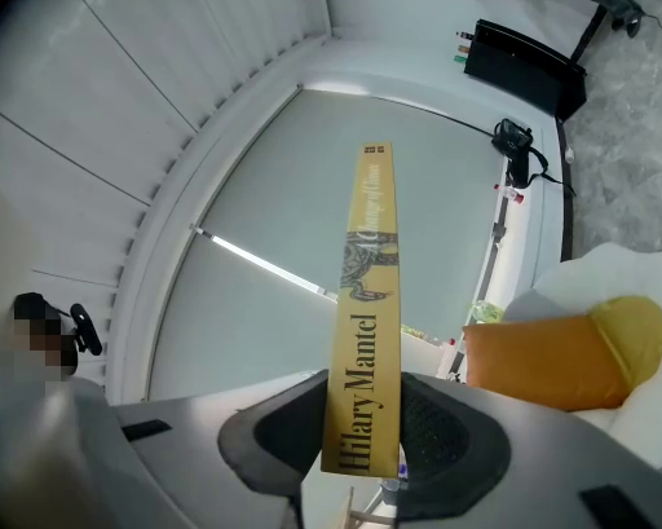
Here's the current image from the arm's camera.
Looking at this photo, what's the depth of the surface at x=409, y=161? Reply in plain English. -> The depth is 120 centimetres.
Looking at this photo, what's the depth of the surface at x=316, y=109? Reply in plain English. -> The depth is 154 centimetres.
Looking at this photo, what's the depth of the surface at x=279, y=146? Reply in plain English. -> The depth is 150 centimetres.
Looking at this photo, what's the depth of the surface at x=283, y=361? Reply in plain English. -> The depth is 111 centimetres.
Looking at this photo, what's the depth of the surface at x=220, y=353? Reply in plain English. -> The depth is 122 centimetres.
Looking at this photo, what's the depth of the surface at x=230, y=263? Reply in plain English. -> The depth is 136 centimetres.
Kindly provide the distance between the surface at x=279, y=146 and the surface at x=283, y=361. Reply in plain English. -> Just about 159 centimetres.
